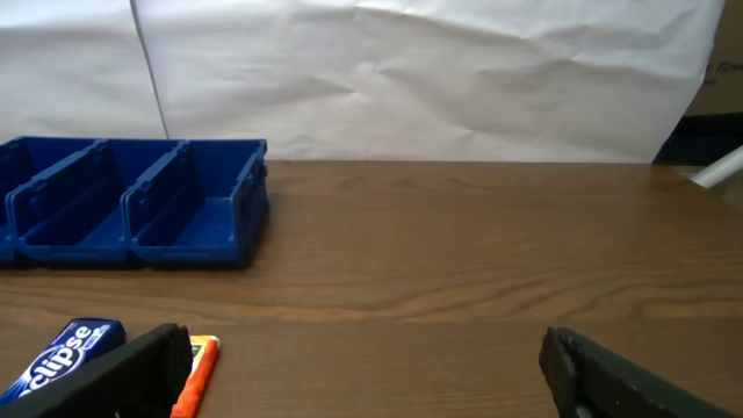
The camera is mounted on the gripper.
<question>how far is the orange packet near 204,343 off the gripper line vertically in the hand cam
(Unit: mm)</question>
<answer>141mm down in the tool frame.</answer>
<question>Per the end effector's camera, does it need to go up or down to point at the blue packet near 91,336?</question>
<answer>Down, in the image.</answer>
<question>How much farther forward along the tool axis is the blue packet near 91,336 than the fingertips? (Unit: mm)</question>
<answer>Something like 117mm.</answer>
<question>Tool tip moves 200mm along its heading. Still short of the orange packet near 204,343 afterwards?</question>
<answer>nope</answer>
